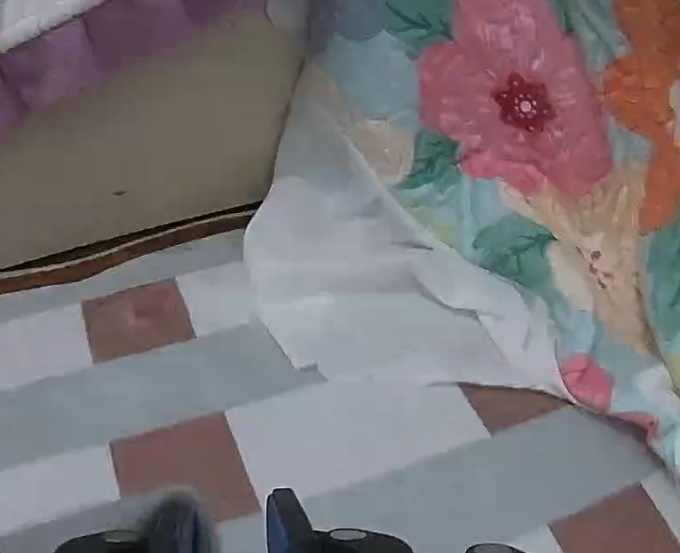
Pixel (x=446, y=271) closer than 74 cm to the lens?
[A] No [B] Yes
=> B
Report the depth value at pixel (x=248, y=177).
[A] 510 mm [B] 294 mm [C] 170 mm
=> A
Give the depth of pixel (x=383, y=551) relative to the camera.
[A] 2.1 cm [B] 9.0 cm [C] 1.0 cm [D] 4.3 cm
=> B
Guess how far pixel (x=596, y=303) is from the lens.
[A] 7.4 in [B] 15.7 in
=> B
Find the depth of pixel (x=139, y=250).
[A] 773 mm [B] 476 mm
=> B
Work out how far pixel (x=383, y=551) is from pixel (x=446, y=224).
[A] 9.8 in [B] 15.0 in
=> B
